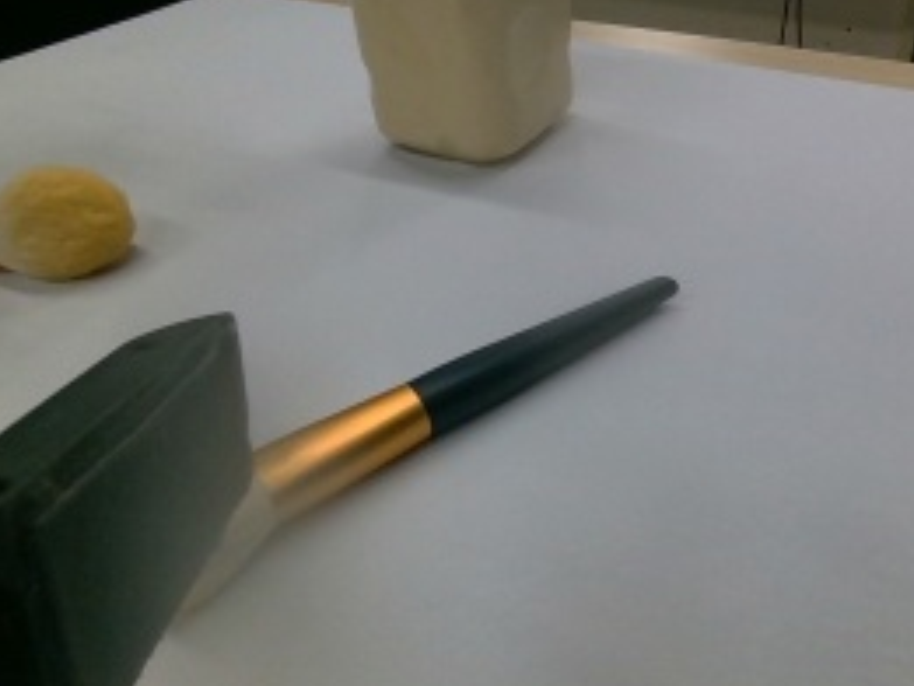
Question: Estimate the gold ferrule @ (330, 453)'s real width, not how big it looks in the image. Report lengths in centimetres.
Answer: 1.8 cm

